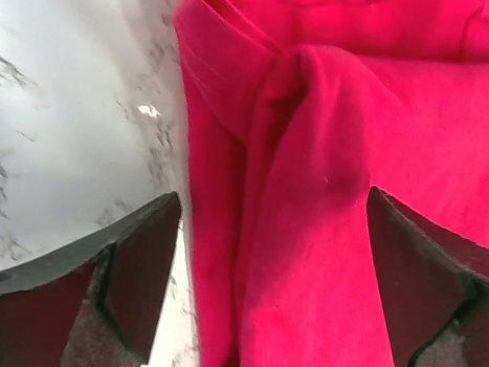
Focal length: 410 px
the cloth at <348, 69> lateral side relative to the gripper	right
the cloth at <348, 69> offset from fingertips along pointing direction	0.02 meters
